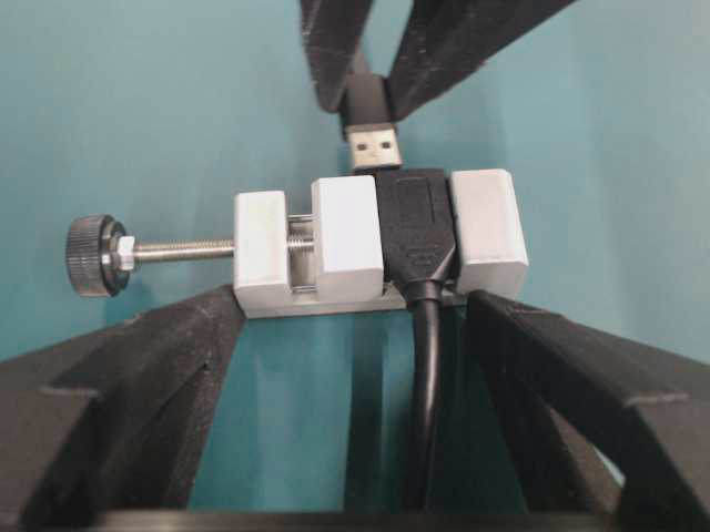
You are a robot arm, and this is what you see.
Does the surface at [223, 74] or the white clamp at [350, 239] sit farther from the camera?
That's the surface at [223, 74].
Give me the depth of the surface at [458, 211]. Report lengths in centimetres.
It's 16.2 centimetres away.
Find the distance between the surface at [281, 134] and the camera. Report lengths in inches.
Approximately 8.0 inches.
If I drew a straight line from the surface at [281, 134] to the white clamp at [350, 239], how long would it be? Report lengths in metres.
It comes to 0.058 metres.
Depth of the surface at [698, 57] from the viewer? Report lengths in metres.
0.213 metres from the camera.
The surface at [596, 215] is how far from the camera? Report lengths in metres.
The camera is 0.188 metres from the surface at [596, 215].
